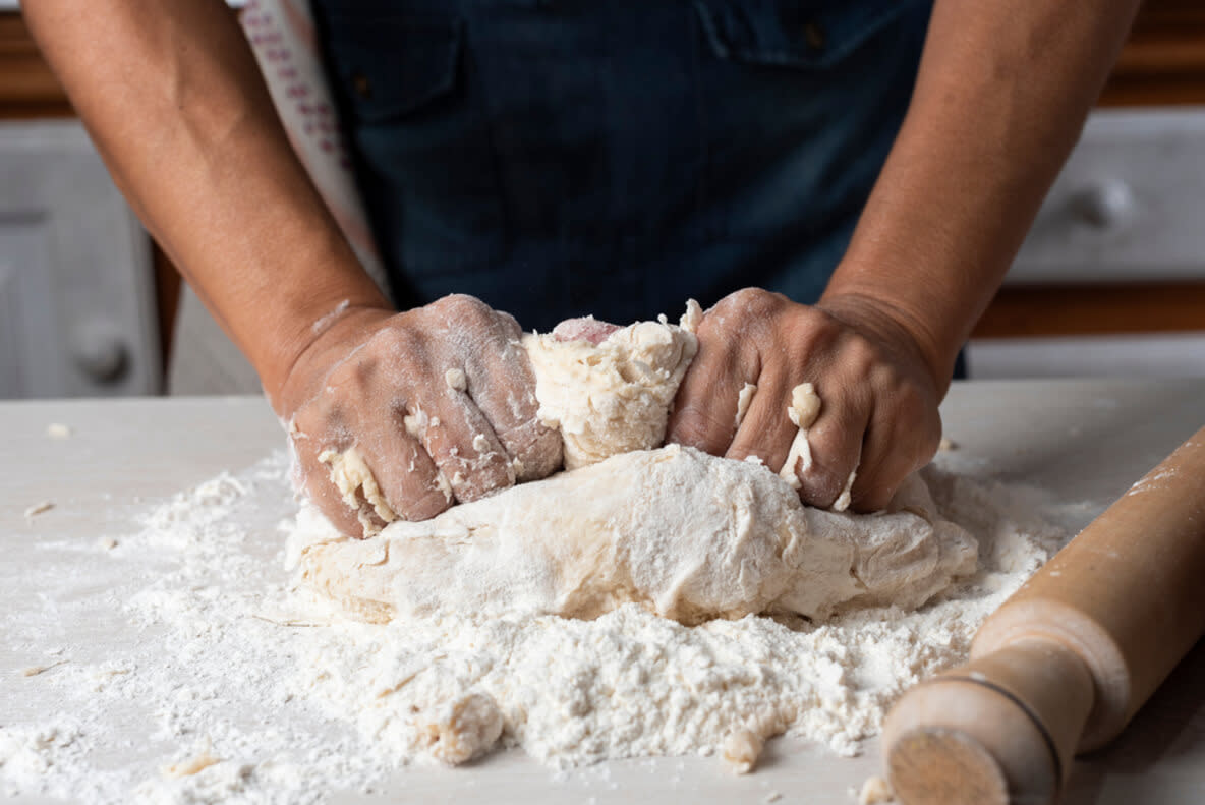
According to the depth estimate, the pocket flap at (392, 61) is 85 centimetres from the camera.
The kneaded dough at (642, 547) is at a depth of 58 centimetres.
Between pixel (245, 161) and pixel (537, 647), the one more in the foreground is pixel (537, 647).
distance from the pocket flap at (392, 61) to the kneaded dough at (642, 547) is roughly 38 centimetres
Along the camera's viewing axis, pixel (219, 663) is 58 centimetres out.
